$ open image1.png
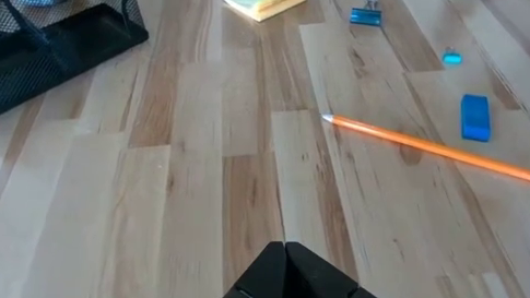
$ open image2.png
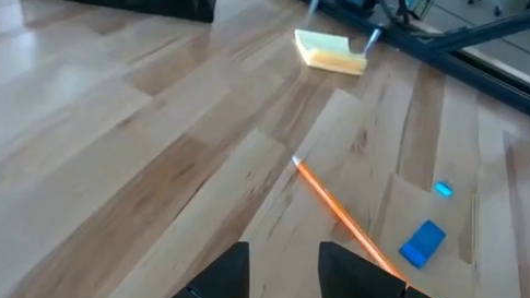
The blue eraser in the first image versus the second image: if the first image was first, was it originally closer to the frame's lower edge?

No.

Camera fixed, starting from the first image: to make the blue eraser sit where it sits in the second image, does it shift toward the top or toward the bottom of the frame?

Toward the bottom.

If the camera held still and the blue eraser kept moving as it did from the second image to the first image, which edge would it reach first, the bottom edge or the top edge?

The top edge.

